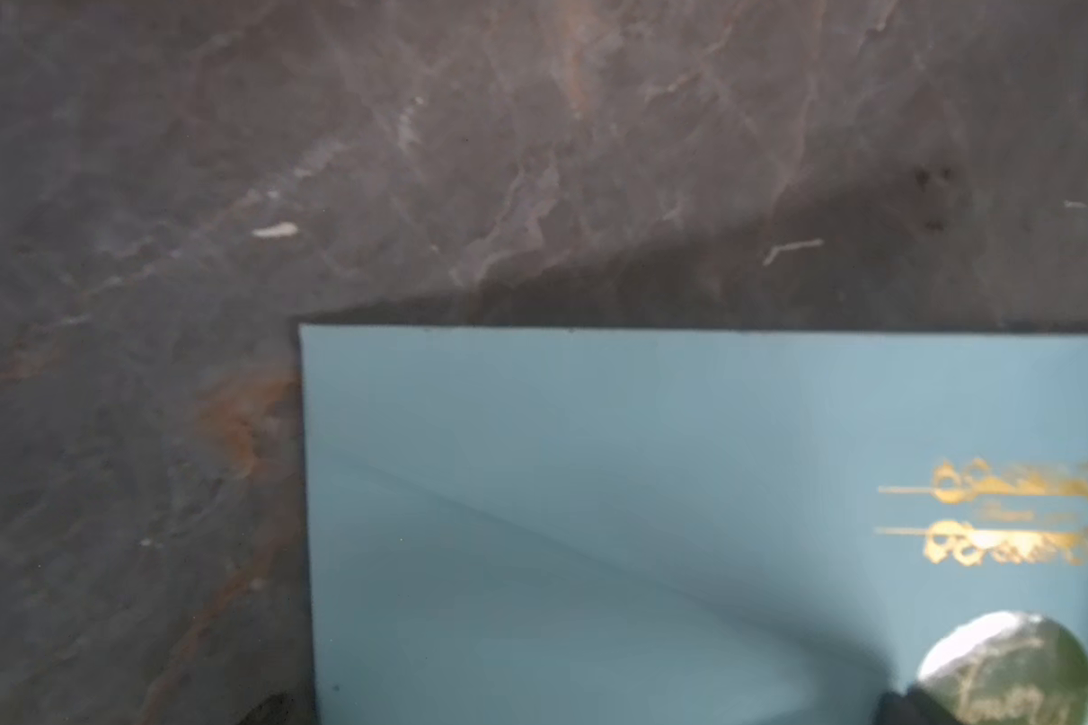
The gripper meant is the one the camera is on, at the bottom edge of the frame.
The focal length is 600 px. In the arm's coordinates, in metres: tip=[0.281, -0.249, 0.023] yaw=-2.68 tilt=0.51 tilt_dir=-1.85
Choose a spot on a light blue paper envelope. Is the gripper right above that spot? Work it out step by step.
Light blue paper envelope: pixel (631, 590)
Going straight down, the gripper lands at: (574, 682)
Error right in the picture ≈ 0.009 m
Error up in the picture ≈ 0.014 m
Picture right, in the arm's axes = (cos(yaw), sin(yaw)) = (cos(-2.68), sin(-2.68)) = (-0.895, -0.445)
Picture up, in the arm's axes = (-sin(yaw), cos(yaw)) = (0.445, -0.895)
Move = error right × picture right + error up × picture up = 0.009 × (-0.895, -0.445) + 0.014 × (0.445, -0.895) = (-0.002, -0.017) m
New position = tip + move = (0.281, -0.249) + (-0.002, -0.017) = (0.279, -0.266) m
Distance to move = √((-0.002)² + (-0.017)²) = 0.017 m
Lined up (within 0.02 m)? 0.017 < 0.02, so yes
